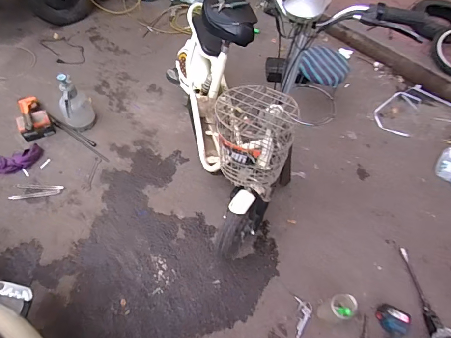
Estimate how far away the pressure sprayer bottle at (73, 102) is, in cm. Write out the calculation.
Edge pixels: (62, 73), (81, 131)
Physical size ≈ 31.9 cm
Apparent size = sqrt((81 - 62)^2 + (131 - 73)^2) = 61 px
Focal length ≈ 320 px
Distance = focal length * physical size / apparent size = 320 * 31.9 / 61 = 167.3 cm
